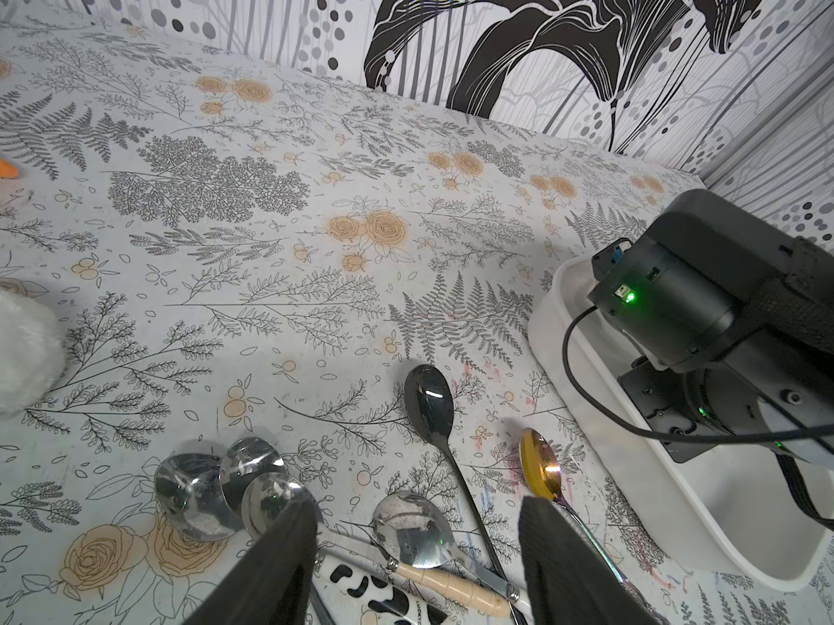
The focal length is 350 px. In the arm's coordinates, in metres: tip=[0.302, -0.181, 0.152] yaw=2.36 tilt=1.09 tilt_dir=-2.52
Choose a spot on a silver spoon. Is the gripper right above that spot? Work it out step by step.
Silver spoon: at (185, 478)
Going straight down, the gripper lands at: (339, 544)
Gap right in the picture ~ -0.087 m
Gap up in the picture ~ 0.025 m
Picture right, in the arm's axes = (cos(yaw), sin(yaw)) = (cos(2.36), sin(2.36)) = (-0.710, 0.704)
Picture up, in the arm's axes = (-sin(yaw), cos(yaw)) = (-0.704, -0.710)
Move = gap right * picture right + gap up * picture up = -0.087 * (-0.710, 0.704) + 0.025 * (-0.704, -0.710) = (0.044, -0.079) m
Target = tip + move = (0.302, -0.181) + (0.044, -0.079) = (0.346, -0.260) m
Distance to move = sqrt(0.044**2 + (-0.079)**2) = 0.090 m
Lined up (within 0.02 m)? 0.090 >= 0.02, so no
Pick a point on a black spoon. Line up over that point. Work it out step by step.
Black spoon: at (425, 389)
Going straight down, the gripper lands at: (339, 544)
Gap right in the picture ~ 0.047 m
Gap up in the picture ~ 0.086 m
Picture right, in the arm's axes = (cos(yaw), sin(yaw)) = (cos(2.36), sin(2.36)) = (-0.710, 0.704)
Picture up, in the arm's axes = (-sin(yaw), cos(yaw)) = (-0.704, -0.710)
Move = gap right * picture right + gap up * picture up = 0.047 * (-0.710, 0.704) + 0.086 * (-0.704, -0.710) = (-0.094, -0.028) m
Target = tip + move = (0.302, -0.181) + (-0.094, -0.028) = (0.208, -0.209) m
Distance to move = sqrt((-0.094)**2 + (-0.028)**2) = 0.098 m
Lined up already (within 0.02 m)? 0.098 >= 0.02, so no
